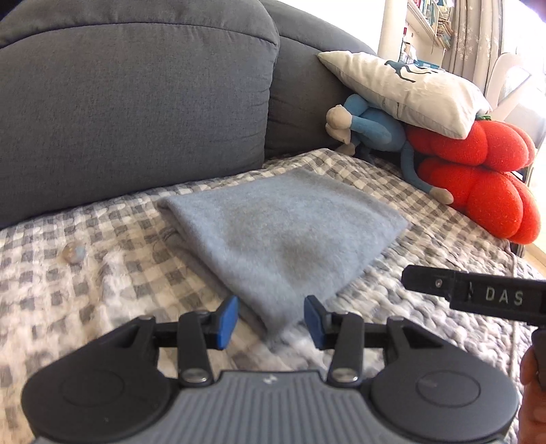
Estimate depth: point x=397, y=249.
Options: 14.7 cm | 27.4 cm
27.4 cm
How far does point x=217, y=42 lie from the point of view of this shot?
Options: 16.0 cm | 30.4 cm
30.4 cm
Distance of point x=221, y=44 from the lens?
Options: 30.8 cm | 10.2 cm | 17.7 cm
30.8 cm
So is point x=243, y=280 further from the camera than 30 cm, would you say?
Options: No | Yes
No
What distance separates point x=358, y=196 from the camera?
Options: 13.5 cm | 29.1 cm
29.1 cm
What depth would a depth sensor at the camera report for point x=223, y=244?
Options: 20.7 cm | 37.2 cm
20.7 cm
